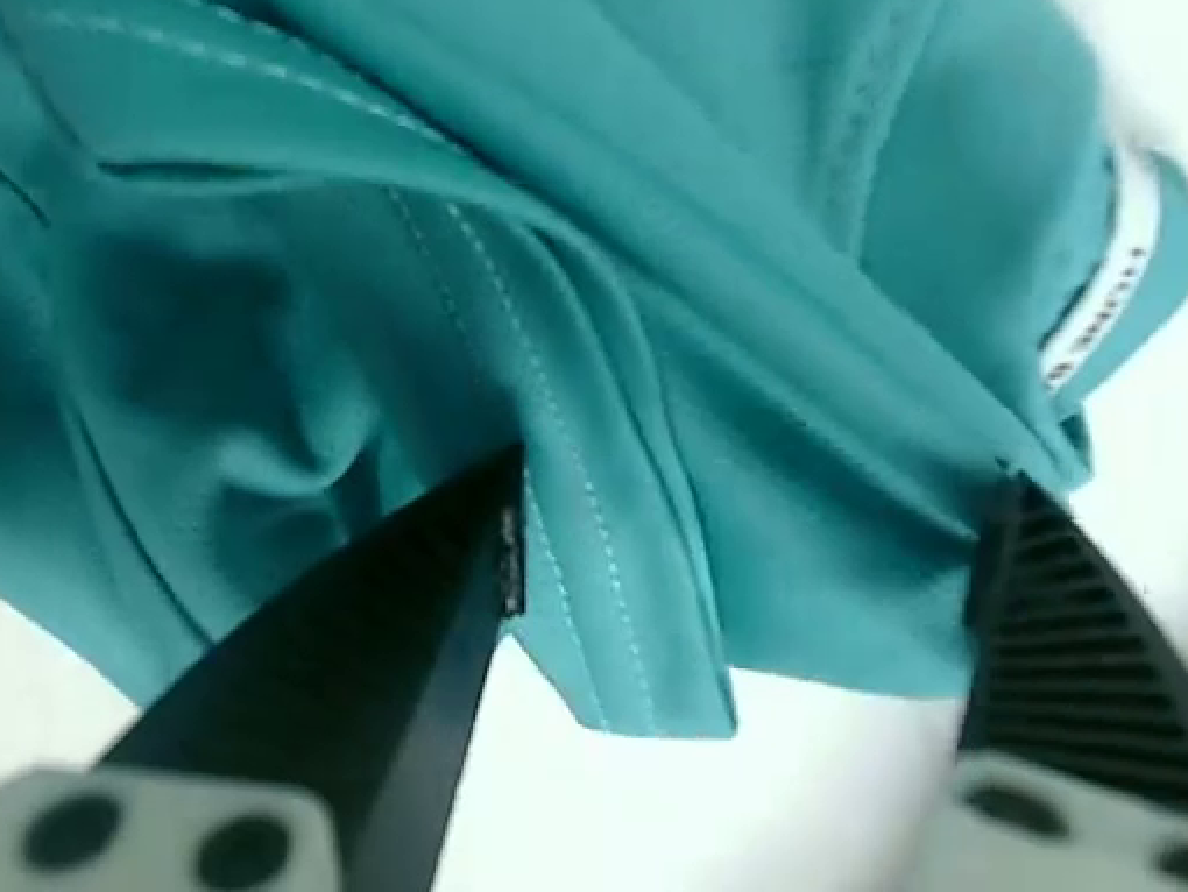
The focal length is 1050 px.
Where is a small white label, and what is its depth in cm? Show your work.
Pixel: (1105, 299)
Endpoints: (1073, 375), (1146, 149)
Span in pixels = sqrt((1146 - 1073)^2 + (375 - 149)^2) = 237 px
Real span ≈ 2.9 cm
Depth = focal length * real span / span in pixels = 1050 * 2.9 / 237 = 12.8 cm
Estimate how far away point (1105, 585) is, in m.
0.101
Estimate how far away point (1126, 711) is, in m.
0.085
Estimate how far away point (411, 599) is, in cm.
10.2
